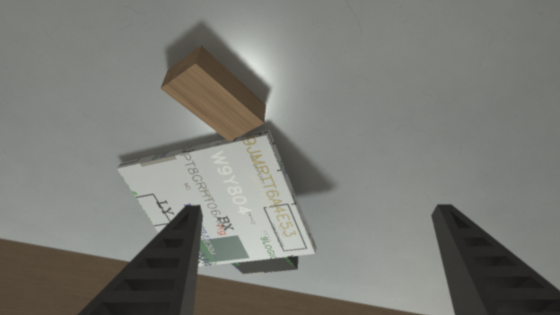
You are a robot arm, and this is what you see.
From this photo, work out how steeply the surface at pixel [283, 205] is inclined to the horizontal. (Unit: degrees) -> 19
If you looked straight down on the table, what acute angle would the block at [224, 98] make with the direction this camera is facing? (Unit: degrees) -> 41
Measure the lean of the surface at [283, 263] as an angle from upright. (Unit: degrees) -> 90
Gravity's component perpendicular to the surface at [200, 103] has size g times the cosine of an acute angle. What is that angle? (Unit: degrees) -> 0
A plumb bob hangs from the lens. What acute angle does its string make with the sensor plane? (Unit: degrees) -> 38
